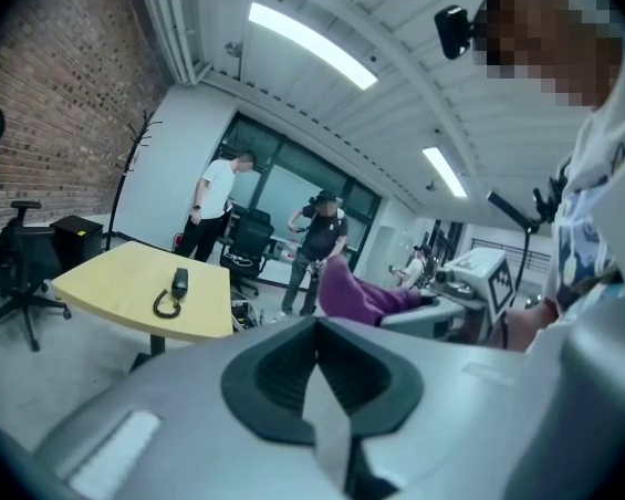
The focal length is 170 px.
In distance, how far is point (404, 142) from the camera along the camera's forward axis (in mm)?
1995

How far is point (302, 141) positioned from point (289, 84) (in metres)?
1.05

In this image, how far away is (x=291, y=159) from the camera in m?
2.83

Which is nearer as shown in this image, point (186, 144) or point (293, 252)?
point (186, 144)

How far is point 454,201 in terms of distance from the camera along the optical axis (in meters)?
2.89

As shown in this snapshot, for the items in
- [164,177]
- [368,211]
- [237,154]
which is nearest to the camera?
[164,177]

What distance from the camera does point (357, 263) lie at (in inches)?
148.17

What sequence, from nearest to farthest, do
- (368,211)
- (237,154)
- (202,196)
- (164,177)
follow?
1. (202,196)
2. (164,177)
3. (237,154)
4. (368,211)

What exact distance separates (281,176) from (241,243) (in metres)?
1.43

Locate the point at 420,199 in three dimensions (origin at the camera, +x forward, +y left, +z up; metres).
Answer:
(3.589, -2.709, 1.218)

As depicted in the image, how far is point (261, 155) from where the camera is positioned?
260.0cm

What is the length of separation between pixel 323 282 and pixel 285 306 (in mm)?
2102

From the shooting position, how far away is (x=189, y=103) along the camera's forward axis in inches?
63.29

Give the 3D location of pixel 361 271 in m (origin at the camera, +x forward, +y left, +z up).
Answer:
(3.667, -1.096, -0.495)

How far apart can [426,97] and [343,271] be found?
6.238 feet

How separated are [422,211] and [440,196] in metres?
0.87

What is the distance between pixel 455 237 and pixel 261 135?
785.8 cm

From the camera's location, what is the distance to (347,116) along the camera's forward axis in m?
1.97

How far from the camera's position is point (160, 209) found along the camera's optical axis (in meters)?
1.89

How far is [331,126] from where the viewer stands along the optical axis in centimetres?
236.5

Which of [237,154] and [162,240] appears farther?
[237,154]

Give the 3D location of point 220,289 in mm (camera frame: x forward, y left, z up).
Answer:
(711, 425, -188)
